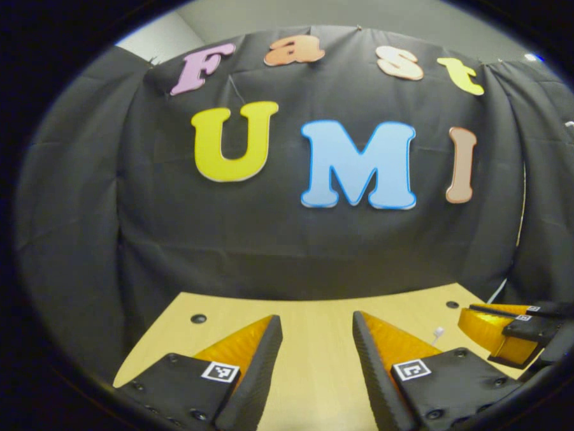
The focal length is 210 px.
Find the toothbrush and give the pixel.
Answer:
(437, 334)

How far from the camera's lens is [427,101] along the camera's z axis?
0.469m

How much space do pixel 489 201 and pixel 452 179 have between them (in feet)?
0.779

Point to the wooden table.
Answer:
(317, 378)

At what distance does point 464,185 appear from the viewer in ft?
1.734

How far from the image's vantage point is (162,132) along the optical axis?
64.1cm

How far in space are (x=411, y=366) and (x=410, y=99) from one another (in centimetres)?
75.9

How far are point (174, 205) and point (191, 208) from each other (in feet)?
0.275

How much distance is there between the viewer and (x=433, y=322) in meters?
0.455

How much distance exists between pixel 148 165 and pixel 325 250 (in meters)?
0.814

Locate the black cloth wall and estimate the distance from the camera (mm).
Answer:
(317, 245), 671 mm

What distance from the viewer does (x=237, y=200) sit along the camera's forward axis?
2.200 feet

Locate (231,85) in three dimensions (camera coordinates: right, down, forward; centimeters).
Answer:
(-21.3, -50.7, 55.5)

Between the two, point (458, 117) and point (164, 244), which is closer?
point (458, 117)

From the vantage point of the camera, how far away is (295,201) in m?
0.639

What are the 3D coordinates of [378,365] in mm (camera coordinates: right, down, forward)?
(41, 83, 66)

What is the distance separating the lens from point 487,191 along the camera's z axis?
500 millimetres

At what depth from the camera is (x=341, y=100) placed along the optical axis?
20.85 inches
